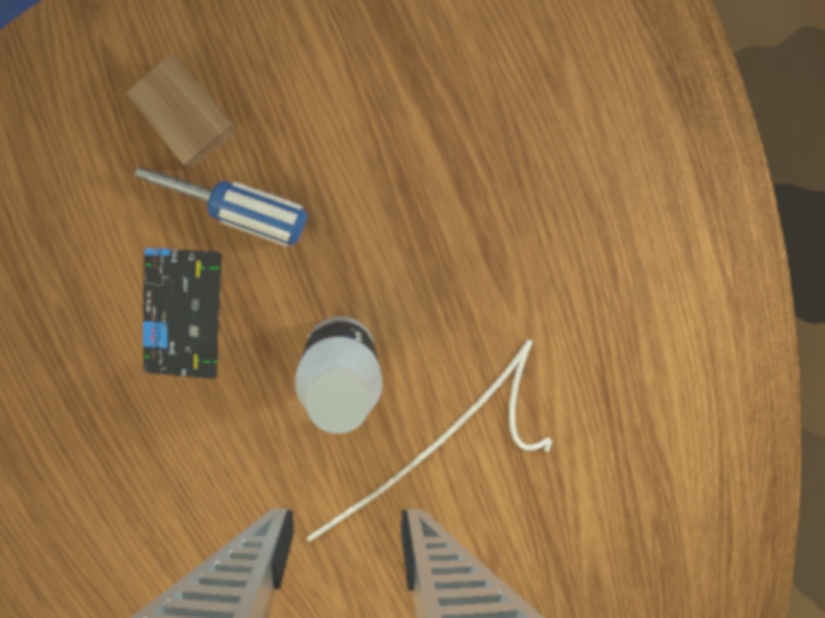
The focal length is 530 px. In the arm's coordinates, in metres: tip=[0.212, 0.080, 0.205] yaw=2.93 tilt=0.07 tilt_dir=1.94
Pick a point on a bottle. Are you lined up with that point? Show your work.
Bottle: at (338, 375)
Spot straight below the gripper: (346, 396)
Offset right in the image ≈ -0.003 m
Offset up in the image ≈ 0.011 m
Image right, in the arm's axes = (cos(yaw), sin(yaw)) = (cos(2.93), sin(2.93)) = (-0.978, 0.210)
Image up, in the arm's axes = (-sin(yaw), cos(yaw)) = (-0.210, -0.978)
Move = offset right × image right + offset up × image up = -0.003 × (-0.978, 0.210) + 0.011 × (-0.210, -0.978) = (0.001, -0.011) m
Target = tip + move = (0.212, 0.080) + (0.001, -0.011) = (0.213, 0.069) m
Distance to move = √(0.001² + (-0.011)²) = 0.011 m
Lined up (within 0.02 m)? 0.011 < 0.02, so yes
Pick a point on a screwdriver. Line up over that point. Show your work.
Screwdriver: at (241, 206)
Spot straight below the gripper: (346, 396)
Offset right in the image ≈ -0.062 m
Offset up in the image ≈ 0.091 m
Image right, in the arm's axes = (cos(yaw), sin(yaw)) = (cos(2.93), sin(2.93)) = (-0.978, 0.210)
Image up, in the arm's axes = (-sin(yaw), cos(yaw)) = (-0.210, -0.978)
Move = offset right × image right + offset up × image up = -0.062 × (-0.978, 0.210) + 0.091 × (-0.210, -0.978) = (0.042, -0.102) m
Target = tip + move = (0.212, 0.080) + (0.042, -0.102) = (0.254, -0.022) m
Distance to move = √(0.042² + (-0.102)²) = 0.110 m
Lined up before moving (within 0.02 m)? 0.110 ≥ 0.02, so no
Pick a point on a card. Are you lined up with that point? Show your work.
Card: at (181, 312)
Spot straight below the gripper: (346, 396)
Offset right in the image ≈ -0.110 m
Offset up in the image ≈ 0.025 m
Image right, in the arm's axes = (cos(yaw), sin(yaw)) = (cos(2.93), sin(2.93)) = (-0.978, 0.210)
Image up, in the arm's axes = (-sin(yaw), cos(yaw)) = (-0.210, -0.978)
Move = offset right × image right + offset up × image up = -0.110 × (-0.978, 0.210) + 0.025 × (-0.210, -0.978) = (0.102, -0.048) m
Target = tip + move = (0.212, 0.080) + (0.102, -0.048) = (0.314, 0.032) m
Distance to move = √(0.102² + (-0.048)²) = 0.113 m
Lined up (within 0.02 m)? 0.113 ≥ 0.02, so no
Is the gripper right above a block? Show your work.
Block: at (181, 111)
Spot straight below the gripper: (346, 396)
Offset right in the image ≈ -0.098 m
Offset up in the image ≈ 0.154 m
Image right, in the arm's axes = (cos(yaw), sin(yaw)) = (cos(2.93), sin(2.93)) = (-0.978, 0.210)
Image up, in the arm's axes = (-sin(yaw), cos(yaw)) = (-0.210, -0.978)
Move = offset right × image right + offset up × image up = -0.098 × (-0.978, 0.210) + 0.154 × (-0.210, -0.978) = (0.064, -0.171) m
Target = tip + move = (0.212, 0.080) + (0.064, -0.171) = (0.276, -0.091) m
Distance to move = √(0.064² + (-0.171)²) = 0.183 m
Lined up (within 0.02 m)? 0.183 ≥ 0.02, so no
